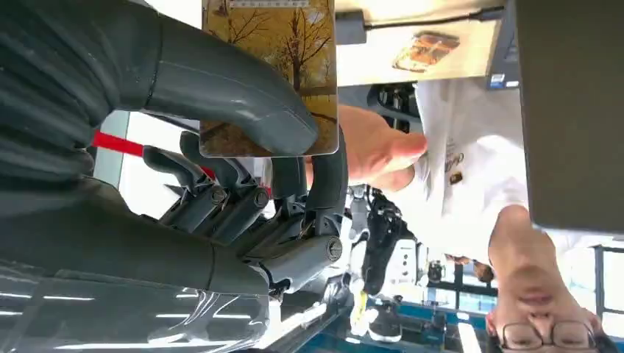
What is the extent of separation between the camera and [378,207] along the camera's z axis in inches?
79.06

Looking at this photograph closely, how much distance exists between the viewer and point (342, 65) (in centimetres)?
50.2

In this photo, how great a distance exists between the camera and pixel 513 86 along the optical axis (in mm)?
505

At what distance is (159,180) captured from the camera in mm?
3378

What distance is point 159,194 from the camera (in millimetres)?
3386

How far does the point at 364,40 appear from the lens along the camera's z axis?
0.411 metres

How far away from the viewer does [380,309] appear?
204.1 centimetres

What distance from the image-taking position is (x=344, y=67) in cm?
50.8

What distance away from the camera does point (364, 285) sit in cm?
190.5
